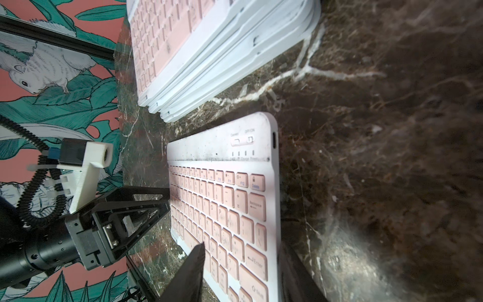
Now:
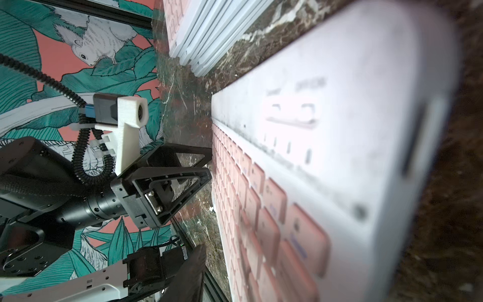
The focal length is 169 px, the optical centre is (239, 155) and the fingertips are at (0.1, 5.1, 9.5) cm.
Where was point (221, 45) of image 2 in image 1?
[192, 103]
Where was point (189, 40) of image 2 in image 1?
[161, 96]
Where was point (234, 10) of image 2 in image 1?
[206, 82]
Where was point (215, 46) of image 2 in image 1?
[187, 103]
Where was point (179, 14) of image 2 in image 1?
[152, 73]
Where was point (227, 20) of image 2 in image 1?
[199, 87]
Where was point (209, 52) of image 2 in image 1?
[181, 106]
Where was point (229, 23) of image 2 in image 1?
[201, 89]
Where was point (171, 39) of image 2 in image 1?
[141, 90]
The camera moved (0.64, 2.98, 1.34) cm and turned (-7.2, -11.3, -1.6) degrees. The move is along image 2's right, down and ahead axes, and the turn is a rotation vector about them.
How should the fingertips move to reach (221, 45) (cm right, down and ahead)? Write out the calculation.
In image 1: (192, 103)
Lens distortion: small, but non-square pixels can throw off triangulation
Depth ≈ 19.4 cm
Right of the camera ≈ -2.0 cm
Down from the camera ≈ -11.7 cm
Offset = (right, down, depth) - fingertips = (-2.0, -11.7, 19.4) - (0.1, 5.1, 9.5) = (-2.1, -16.8, 9.9) cm
If I closed now, would that point be between the fingertips? no
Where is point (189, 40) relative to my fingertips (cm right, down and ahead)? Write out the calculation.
In image 1: (161, 96)
Lens distortion: small, but non-square pixels can throw off triangulation
Depth ≈ 19.9 cm
Right of the camera ≈ -5.8 cm
Down from the camera ≈ -12.5 cm
Offset = (right, down, depth) - fingertips = (-5.8, -12.5, 19.9) - (0.1, 5.1, 9.5) = (-5.9, -17.6, 10.4) cm
If I closed now, would that point be between the fingertips? no
